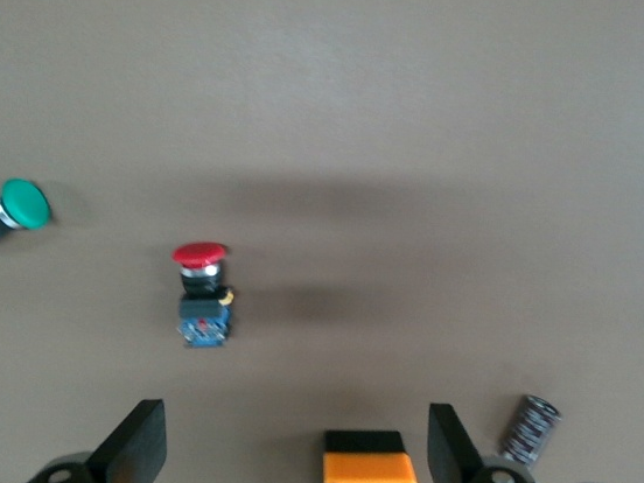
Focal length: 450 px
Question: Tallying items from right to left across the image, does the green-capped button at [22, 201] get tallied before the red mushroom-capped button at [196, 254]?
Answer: No

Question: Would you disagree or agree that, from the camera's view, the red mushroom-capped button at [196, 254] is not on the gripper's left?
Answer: Disagree

